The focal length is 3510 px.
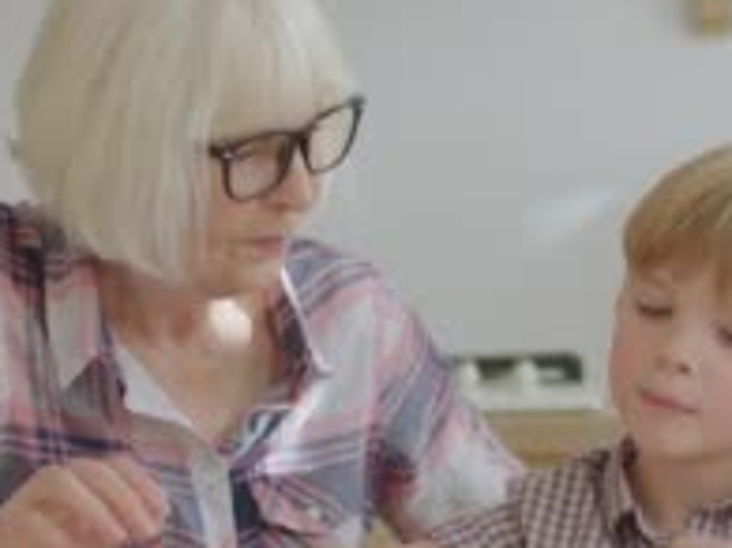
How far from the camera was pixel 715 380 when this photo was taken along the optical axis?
7.03 feet

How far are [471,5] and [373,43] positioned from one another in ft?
0.39

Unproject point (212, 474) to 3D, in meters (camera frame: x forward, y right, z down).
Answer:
(2.38, -0.10, 0.14)

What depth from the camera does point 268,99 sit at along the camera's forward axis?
2.26m

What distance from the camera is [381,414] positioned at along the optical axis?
8.12 feet

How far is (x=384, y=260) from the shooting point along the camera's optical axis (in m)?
3.94

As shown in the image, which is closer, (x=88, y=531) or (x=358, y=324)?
(x=88, y=531)

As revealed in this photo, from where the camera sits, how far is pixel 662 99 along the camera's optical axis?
12.9 ft

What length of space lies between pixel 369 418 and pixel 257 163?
10.3 inches

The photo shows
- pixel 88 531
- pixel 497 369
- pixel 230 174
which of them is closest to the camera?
pixel 88 531

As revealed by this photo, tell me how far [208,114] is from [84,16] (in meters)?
0.11

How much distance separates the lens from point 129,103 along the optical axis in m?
2.27

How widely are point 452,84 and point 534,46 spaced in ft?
0.33

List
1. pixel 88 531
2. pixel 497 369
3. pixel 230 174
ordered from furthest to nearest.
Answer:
pixel 497 369 > pixel 230 174 > pixel 88 531

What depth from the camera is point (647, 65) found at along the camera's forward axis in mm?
3923

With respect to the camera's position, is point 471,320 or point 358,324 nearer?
point 358,324

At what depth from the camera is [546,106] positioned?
3940 mm

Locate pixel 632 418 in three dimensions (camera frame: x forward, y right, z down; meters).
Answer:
(2.17, 0.16, 0.09)

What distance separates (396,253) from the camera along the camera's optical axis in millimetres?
3938

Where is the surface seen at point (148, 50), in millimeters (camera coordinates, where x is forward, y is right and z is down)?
(2262, -140, -144)

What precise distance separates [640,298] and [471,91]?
70.6 inches

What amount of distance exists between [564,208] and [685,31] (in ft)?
0.78

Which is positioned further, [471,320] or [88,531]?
[471,320]
